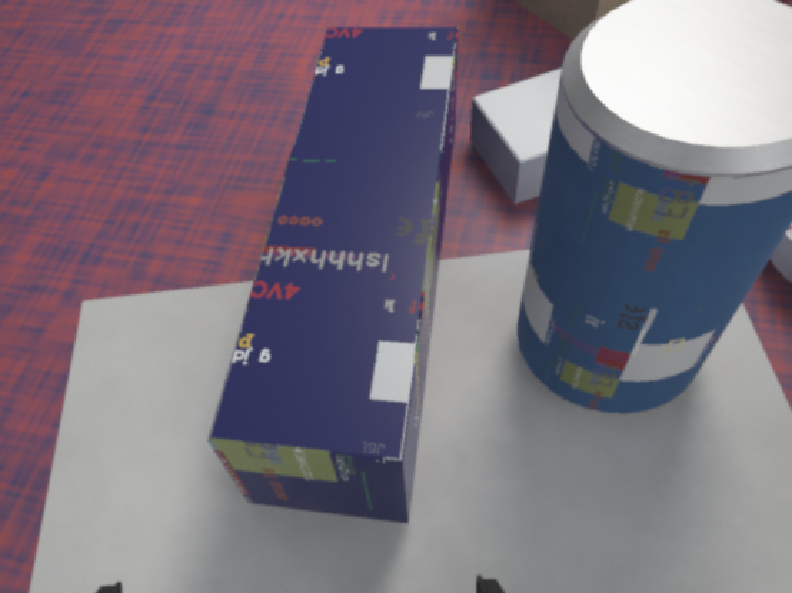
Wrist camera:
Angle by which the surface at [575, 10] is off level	90°
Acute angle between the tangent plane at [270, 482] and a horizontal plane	90°
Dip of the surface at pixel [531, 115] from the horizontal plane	0°
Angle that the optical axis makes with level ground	54°
